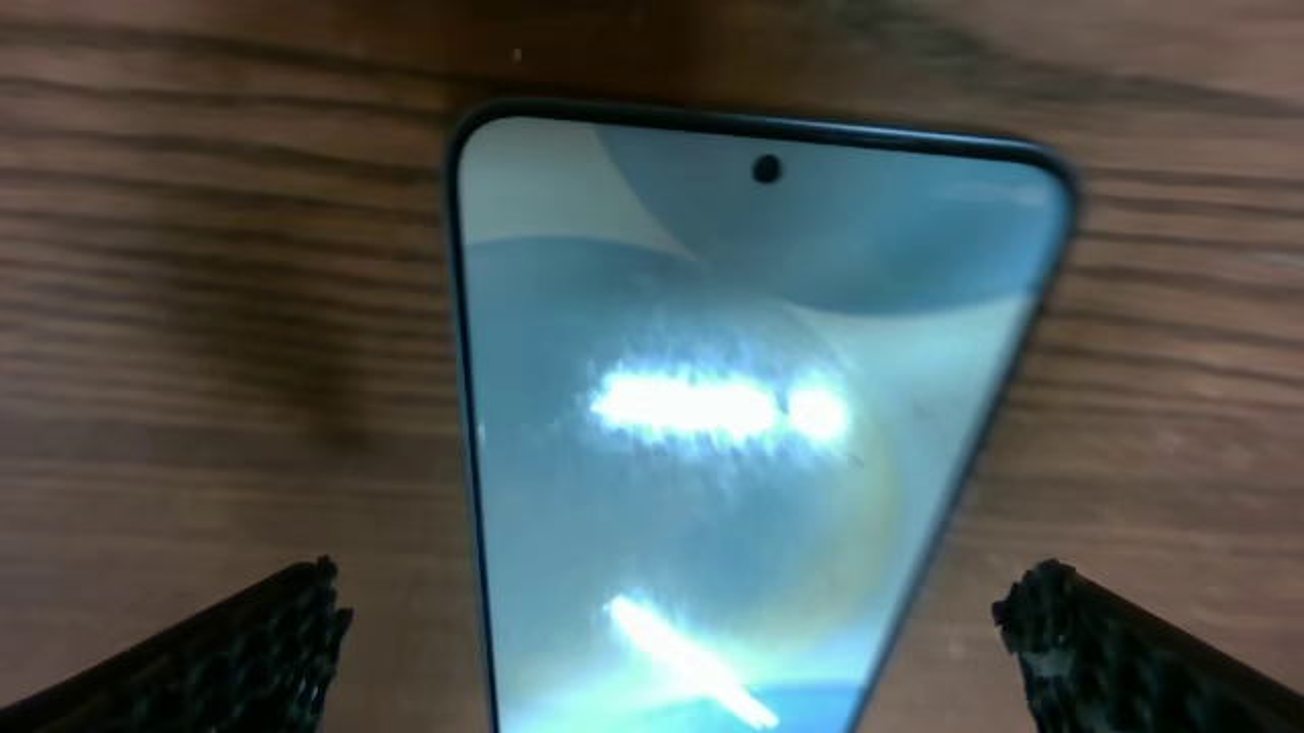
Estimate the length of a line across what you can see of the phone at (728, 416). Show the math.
Physical size ≈ 8.7 cm
Endpoints: (463, 416), (989, 416)
Size in the image = 989 − 463 = 526 px
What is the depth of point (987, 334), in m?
0.10
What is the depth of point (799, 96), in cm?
8.4
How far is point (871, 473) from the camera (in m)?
0.11
